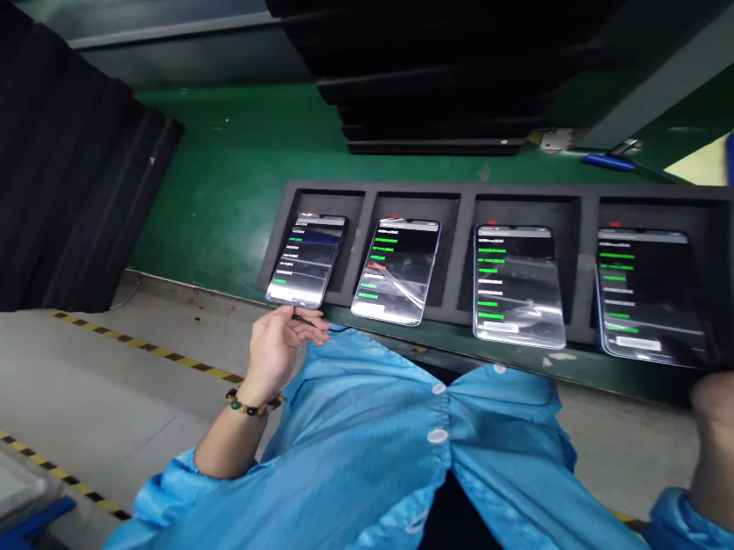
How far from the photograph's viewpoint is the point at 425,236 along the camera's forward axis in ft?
1.128

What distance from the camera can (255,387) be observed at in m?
0.296

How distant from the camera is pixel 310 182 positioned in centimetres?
37.7

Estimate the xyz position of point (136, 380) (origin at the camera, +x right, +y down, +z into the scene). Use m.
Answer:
(-1.214, 0.745, 1.351)

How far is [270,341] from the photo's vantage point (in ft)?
0.983

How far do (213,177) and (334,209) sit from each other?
0.249 meters

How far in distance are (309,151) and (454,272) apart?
1.088 ft

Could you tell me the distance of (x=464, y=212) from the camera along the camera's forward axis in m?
0.334

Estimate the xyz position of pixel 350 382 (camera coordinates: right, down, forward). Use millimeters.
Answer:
(-28, 220, 447)

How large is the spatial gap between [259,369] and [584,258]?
14.73 inches

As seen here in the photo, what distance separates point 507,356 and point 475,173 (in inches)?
11.77

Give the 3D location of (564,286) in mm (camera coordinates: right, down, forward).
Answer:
(199, 15, 313)

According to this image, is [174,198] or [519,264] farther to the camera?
[174,198]

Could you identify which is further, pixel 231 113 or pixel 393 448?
pixel 231 113

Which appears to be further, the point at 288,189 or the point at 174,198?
the point at 174,198

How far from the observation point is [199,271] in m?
0.415

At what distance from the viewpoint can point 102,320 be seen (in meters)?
1.407

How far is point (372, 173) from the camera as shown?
1.276ft

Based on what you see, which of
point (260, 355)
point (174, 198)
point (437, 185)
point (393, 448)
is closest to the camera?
point (393, 448)

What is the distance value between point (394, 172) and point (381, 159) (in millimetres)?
38

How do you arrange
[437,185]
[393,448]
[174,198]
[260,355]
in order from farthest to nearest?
[174,198] > [437,185] > [260,355] > [393,448]

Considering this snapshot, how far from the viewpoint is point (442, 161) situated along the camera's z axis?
0.380 meters

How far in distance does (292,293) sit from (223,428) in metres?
0.199
